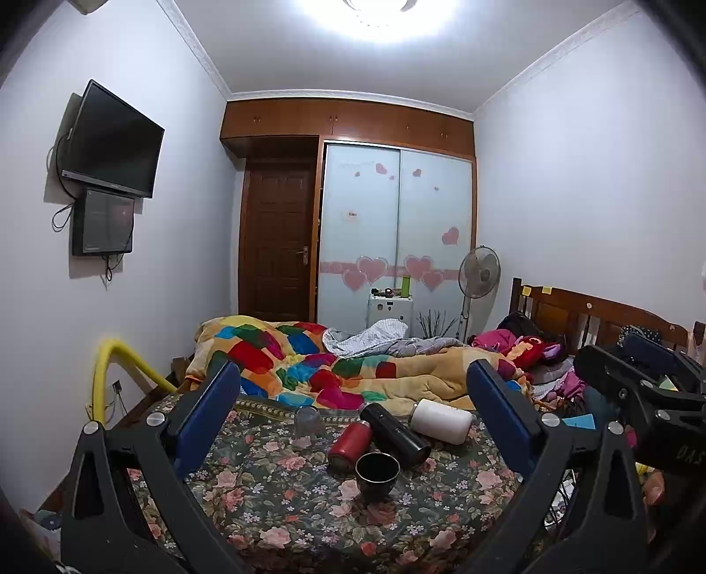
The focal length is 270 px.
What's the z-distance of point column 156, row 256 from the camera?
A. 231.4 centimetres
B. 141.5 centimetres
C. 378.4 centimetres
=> B
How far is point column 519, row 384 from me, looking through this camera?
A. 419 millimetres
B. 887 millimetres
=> B
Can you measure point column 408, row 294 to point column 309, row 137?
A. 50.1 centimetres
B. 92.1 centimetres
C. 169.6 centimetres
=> C
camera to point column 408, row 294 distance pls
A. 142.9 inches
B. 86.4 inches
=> B
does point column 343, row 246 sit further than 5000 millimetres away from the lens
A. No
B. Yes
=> A
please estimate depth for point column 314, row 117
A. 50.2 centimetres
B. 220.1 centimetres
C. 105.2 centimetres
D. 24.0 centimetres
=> B
